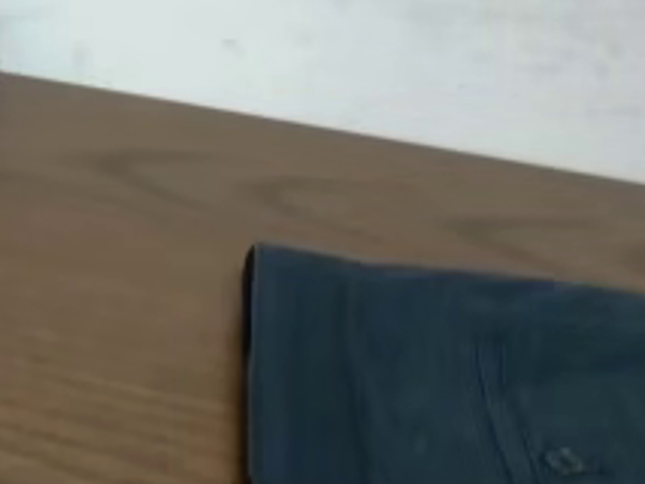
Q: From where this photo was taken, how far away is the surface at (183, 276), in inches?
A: Around 17.6 in.
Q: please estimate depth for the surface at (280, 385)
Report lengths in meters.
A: I'd say 0.378 m.
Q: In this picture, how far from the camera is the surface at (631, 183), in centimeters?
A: The camera is 67.0 cm from the surface at (631, 183).
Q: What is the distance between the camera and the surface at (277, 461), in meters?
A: About 0.343 m.
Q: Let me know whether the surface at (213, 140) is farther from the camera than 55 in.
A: no
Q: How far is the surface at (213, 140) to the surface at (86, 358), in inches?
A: Close to 9.0 in.
